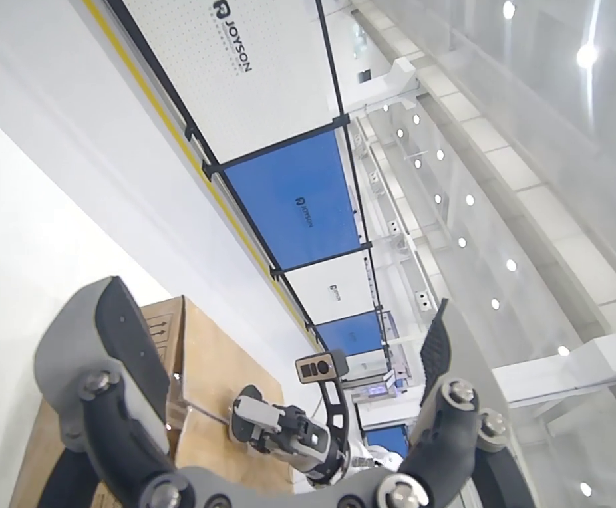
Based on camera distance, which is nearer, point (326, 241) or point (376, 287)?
point (326, 241)

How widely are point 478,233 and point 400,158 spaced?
2.493 meters

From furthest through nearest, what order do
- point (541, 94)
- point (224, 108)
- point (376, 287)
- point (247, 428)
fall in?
point (541, 94) > point (376, 287) > point (224, 108) > point (247, 428)

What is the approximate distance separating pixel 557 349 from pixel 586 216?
2363mm

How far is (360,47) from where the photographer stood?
23.376 ft

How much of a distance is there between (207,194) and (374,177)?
5.451 m

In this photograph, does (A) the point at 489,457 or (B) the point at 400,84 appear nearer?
(A) the point at 489,457

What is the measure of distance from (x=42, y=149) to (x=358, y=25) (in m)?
7.671

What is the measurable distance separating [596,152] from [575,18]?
168.9 cm

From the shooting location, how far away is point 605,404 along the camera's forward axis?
16.079ft

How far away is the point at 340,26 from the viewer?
706.0 centimetres

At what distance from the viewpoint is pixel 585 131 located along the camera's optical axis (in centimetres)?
443.4

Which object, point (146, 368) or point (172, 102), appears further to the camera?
point (172, 102)

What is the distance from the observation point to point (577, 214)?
4.935 m

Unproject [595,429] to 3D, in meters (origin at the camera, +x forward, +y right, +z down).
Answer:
(5.123, 4.929, 2.972)

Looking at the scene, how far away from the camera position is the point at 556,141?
4.889 meters

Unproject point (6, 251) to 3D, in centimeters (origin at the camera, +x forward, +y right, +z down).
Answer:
(30.7, -32.2, -0.5)

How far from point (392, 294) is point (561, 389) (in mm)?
3286

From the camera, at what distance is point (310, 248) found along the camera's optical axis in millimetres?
3423

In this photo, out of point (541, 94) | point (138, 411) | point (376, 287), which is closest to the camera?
point (138, 411)

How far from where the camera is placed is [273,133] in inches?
95.35

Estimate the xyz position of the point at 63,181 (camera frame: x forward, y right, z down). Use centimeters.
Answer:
(114.8, -93.0, -28.1)

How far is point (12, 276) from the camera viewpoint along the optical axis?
0.997ft
